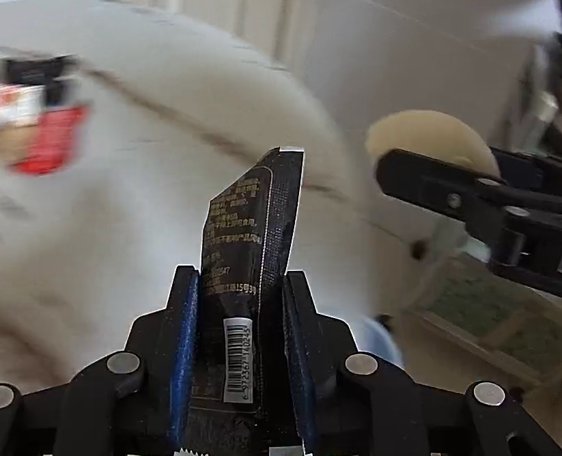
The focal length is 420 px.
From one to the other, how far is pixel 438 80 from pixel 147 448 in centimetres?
87.6

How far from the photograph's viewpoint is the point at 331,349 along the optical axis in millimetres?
86

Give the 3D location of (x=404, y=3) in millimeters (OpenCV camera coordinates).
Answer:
(249, -421, 732)

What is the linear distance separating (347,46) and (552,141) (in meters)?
0.50

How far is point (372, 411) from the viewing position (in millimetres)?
67

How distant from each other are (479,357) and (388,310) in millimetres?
255

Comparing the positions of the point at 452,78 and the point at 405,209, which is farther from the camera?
the point at 405,209

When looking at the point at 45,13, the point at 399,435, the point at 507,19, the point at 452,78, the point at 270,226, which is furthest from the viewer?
the point at 452,78

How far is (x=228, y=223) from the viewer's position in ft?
0.38

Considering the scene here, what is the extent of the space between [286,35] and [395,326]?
688 millimetres

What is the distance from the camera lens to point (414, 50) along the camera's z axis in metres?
0.79

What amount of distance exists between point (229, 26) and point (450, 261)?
2.504 ft

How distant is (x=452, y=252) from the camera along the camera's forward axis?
694mm

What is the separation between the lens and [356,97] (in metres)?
0.94

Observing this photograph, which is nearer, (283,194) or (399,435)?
(399,435)

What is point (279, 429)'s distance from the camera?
0.09 meters

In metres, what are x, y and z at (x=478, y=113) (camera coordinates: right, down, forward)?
(0.408, -0.219, 0.799)

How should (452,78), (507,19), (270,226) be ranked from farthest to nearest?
(452,78)
(507,19)
(270,226)

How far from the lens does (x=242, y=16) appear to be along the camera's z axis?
37.77 inches

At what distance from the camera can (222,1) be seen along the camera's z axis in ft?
3.15

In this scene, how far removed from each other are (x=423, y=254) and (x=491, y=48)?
0.56 meters

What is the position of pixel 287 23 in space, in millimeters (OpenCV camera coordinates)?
(22, -451, 889)

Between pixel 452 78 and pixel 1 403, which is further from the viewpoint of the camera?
pixel 452 78
